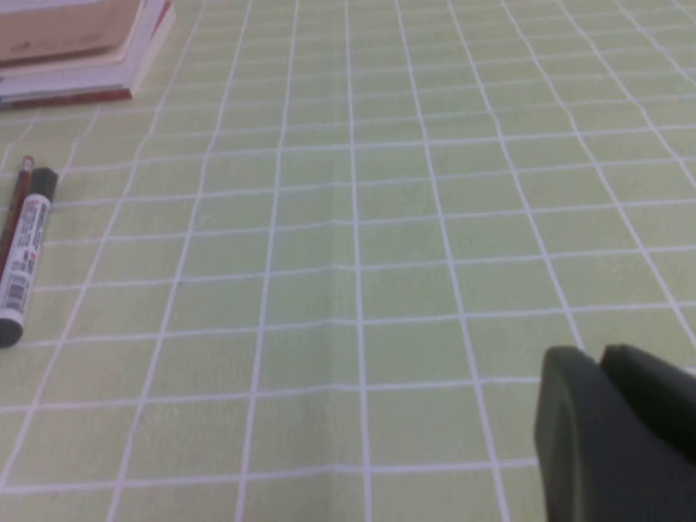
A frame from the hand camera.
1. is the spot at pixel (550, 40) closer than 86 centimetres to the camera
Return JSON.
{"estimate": true}
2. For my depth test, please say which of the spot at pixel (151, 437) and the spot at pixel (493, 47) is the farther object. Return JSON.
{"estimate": "spot at pixel (493, 47)"}
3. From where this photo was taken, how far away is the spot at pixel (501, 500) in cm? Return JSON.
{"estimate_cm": 23.5}
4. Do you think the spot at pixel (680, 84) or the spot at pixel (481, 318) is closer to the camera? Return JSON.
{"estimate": "spot at pixel (481, 318)"}
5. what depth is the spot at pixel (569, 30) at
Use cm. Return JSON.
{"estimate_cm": 54.3}
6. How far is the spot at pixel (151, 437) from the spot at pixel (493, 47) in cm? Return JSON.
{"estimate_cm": 41.2}
